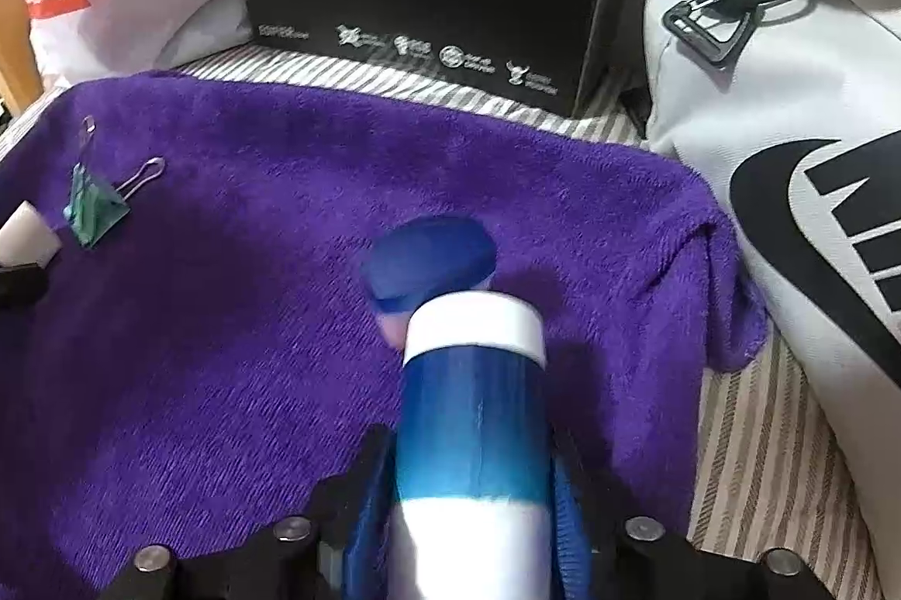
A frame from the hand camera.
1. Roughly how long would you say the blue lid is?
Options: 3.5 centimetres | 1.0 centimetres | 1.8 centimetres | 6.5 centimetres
3.5 centimetres
